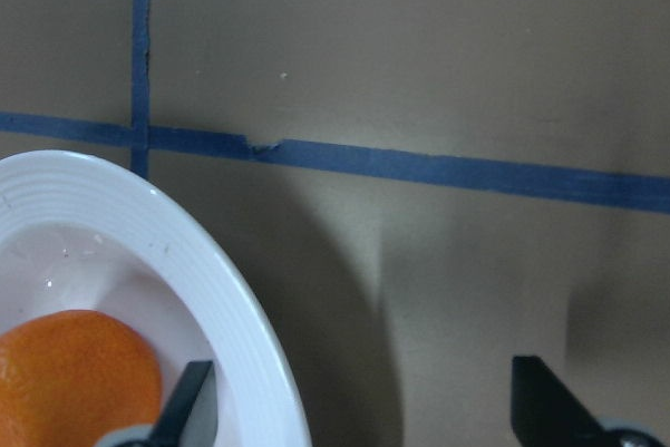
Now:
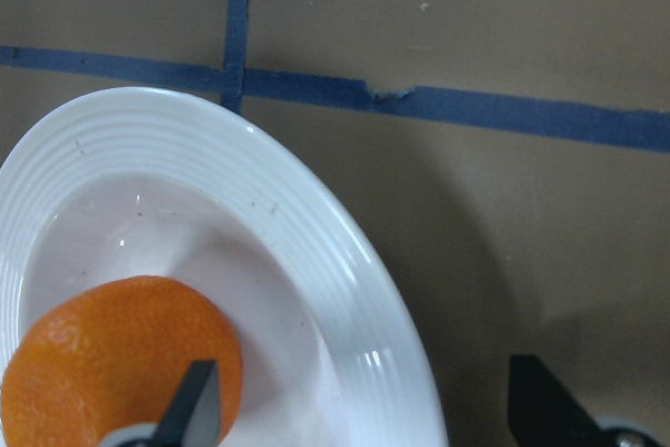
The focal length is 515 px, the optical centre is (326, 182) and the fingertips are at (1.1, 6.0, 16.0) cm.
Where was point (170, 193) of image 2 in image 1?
[88, 237]
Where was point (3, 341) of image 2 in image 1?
out of view
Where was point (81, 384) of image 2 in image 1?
[9, 405]
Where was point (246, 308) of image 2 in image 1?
[162, 332]
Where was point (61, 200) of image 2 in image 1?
out of view
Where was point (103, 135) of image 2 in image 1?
[25, 191]
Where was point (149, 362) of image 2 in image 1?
[69, 384]
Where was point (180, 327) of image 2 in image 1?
[98, 352]
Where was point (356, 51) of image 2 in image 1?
[236, 111]
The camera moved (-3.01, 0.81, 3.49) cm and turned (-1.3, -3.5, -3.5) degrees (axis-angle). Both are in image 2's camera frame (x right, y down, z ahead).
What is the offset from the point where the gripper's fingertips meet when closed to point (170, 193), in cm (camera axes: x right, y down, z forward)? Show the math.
In image 1: (88, 237)
Lens distortion: small
Without the rotation = (88, 237) rotated by (1.3, 3.5, 3.5) degrees = (123, 211)
Shift in x = 123 - 170 = -47 px
Pixels from centre = 123 - 326 = -203 px
Depth = (focal length * move right - pixels from centre * move ahead) / shift = (515 * (-3.01) - (-203) * 3.49) / (-47) = (-1550.15 - (-708.47)) / (-47) = -841.68 / (-47) = 17.9 cm
Right of the camera = (x - centre x) * depth / focal length = (170 - 326) * 17.9 / 515 = -5.4 cm
Down from the camera = (y - centre y) * depth / focal length = (193 - 182) * 17.9 / 515 = 0.4 cm
From the fingertips = (right, down, depth) - fingertips = (-5.4, 0.4, 17.9) - (1.1, 6.0, 16.0) = (-6.5, -5.6, 1.9) cm
Between the fingers? no
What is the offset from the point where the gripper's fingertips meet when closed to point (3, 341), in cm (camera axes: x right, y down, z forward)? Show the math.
In image 1: out of view, so can't triangulate
Estimated depth ≈ 23.2 cm
Right of the camera = (x - centre x) * depth / focal length = (3 - 326) * 23.2 / 515 = -14.6 cm
Down from the camera = (y - centre y) * depth / focal length = (341 - 182) * 23.2 / 515 = 7.2 cm
From the fingertips = (right, down, depth) - fingertips = (-14.6, 7.2, 23.2) - (1.1, 6.0, 16.0) = (-15.7, 1.2, 7.2) cm
Between the fingers? no
